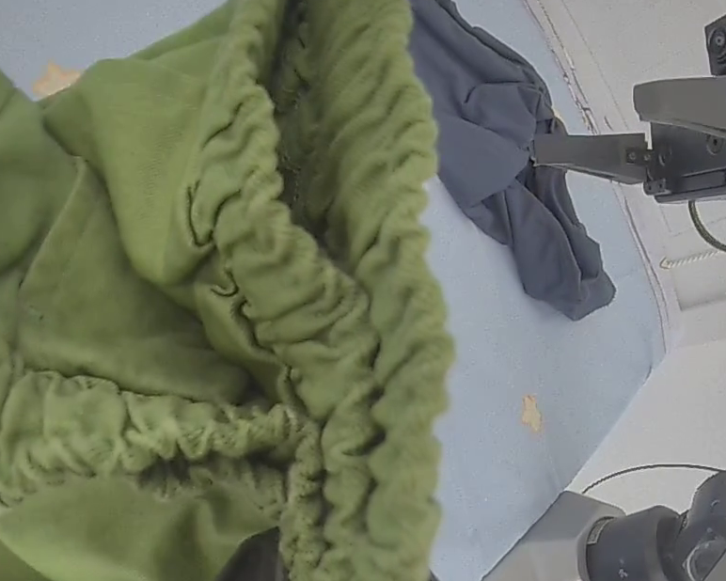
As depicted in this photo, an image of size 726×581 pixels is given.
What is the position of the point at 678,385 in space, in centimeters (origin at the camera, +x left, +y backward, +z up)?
(-49.9, -69.3, -15.0)

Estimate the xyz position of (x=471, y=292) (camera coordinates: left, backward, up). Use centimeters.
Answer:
(-9.5, -42.4, -0.2)

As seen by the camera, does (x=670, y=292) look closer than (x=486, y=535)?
No

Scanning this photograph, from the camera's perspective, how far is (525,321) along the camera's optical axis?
0.46 metres

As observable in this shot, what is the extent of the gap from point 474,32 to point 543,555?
0.52 m

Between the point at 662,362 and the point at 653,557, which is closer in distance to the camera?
the point at 653,557

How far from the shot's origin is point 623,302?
60.8cm

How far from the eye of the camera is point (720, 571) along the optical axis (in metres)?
0.26

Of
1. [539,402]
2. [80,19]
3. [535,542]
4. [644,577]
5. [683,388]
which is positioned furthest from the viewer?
[683,388]

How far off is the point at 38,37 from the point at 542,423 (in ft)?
1.66

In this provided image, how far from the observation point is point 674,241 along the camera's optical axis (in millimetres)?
693

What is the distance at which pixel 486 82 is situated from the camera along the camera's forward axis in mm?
502

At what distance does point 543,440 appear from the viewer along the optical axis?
0.44 metres

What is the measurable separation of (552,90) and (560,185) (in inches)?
10.35

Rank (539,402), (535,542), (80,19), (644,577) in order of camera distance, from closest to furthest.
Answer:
(80,19) → (644,577) → (535,542) → (539,402)

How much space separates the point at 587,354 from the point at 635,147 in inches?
13.42

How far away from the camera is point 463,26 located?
494 mm

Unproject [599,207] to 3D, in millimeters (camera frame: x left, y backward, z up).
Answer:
(-328, -638, 114)

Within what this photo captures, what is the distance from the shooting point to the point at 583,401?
49.4cm

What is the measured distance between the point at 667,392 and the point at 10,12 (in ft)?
2.87

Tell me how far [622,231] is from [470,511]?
496mm

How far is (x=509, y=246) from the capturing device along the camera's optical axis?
0.48 metres
